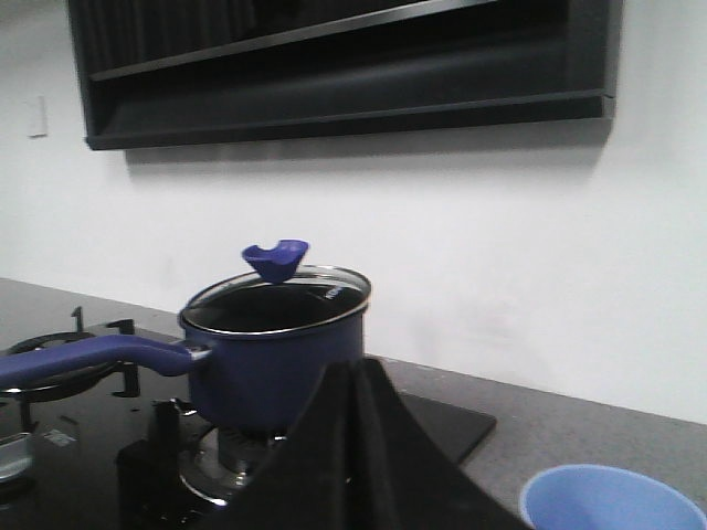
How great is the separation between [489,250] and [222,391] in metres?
0.361

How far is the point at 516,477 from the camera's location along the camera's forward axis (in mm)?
476

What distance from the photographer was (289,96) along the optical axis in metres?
0.726

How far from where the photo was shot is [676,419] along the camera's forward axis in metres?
0.562

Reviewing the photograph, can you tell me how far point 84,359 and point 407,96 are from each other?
0.434 m

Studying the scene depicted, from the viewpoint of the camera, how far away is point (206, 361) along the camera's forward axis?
0.423 metres

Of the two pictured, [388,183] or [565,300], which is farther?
[388,183]

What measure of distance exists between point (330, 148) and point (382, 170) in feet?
0.299

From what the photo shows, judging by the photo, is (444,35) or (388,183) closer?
(444,35)

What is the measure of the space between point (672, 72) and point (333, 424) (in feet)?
1.848

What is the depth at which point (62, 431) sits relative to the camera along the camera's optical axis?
569 millimetres

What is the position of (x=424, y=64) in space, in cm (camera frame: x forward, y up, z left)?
(60.9, 21.2, -7.5)

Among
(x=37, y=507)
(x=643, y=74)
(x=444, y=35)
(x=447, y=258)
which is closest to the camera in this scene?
(x=37, y=507)

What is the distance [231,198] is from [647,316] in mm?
621

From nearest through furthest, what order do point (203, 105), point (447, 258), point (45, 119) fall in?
1. point (447, 258)
2. point (203, 105)
3. point (45, 119)

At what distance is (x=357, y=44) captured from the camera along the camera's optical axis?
0.657 m

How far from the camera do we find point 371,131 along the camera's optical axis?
64.0cm

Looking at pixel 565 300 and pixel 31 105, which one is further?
pixel 31 105

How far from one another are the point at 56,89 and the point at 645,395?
1.196m

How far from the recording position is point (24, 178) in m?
1.277

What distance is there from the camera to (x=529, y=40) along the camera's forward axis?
541mm

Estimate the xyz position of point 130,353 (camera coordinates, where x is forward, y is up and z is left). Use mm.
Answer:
(379, -70, 158)

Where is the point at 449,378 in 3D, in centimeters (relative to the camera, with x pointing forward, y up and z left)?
(68.0, -15.6, -11.5)
